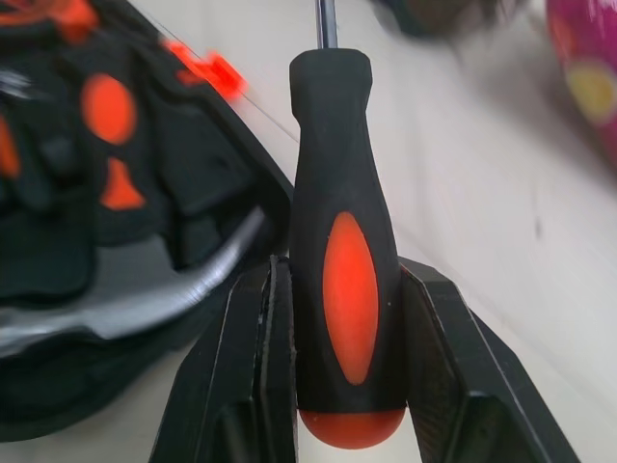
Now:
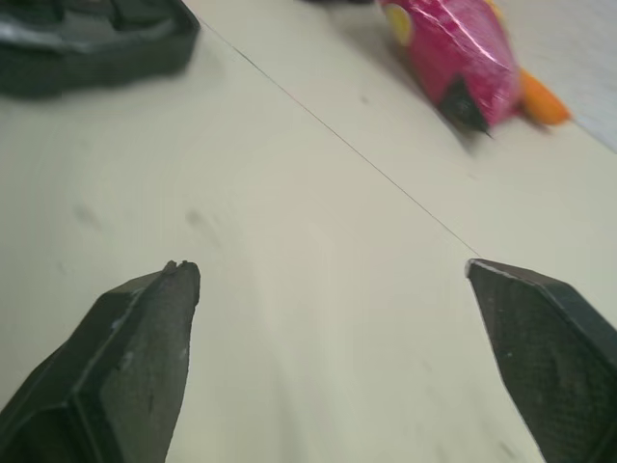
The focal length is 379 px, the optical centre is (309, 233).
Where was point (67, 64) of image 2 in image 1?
[91, 364]
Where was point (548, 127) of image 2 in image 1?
out of view
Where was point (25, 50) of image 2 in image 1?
[22, 366]
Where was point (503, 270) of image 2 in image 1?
on the gripper
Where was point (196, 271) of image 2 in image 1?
on the gripper
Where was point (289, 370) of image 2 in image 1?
out of view
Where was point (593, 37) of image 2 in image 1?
out of view
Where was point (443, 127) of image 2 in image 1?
out of view
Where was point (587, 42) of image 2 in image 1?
out of view
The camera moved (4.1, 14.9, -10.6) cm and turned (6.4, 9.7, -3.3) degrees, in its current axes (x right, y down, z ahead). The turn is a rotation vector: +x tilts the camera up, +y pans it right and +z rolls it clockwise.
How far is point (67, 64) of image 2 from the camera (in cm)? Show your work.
In image 1: (91, 364)
Lens distortion: small
With the camera's turn undone = (91, 364) rotated by (-6.4, -9.7, 3.3) degrees = (-29, 417)
Parallax in y = 417 − 64 = 353 px
Pixels from centre = 417 − 233 = 184 px
Depth = (focal length × move down − pixels from centre × move ahead) / parallax = (379 × 14.9 − 184 × (-10.6)) / 353 = (5647.1 − (-1950.4)) / 353 = 7597.5 / 353 = 21.5 cm
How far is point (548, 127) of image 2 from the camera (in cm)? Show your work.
In image 1: out of view, so can't triangulate
Depth ≈ 48.1 cm
